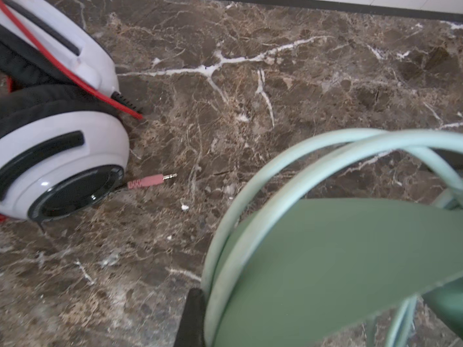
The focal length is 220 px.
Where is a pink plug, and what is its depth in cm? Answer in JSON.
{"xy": [152, 180], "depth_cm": 21.5}
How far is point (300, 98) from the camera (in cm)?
27.4
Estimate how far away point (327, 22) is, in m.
0.305
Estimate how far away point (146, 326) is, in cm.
19.7
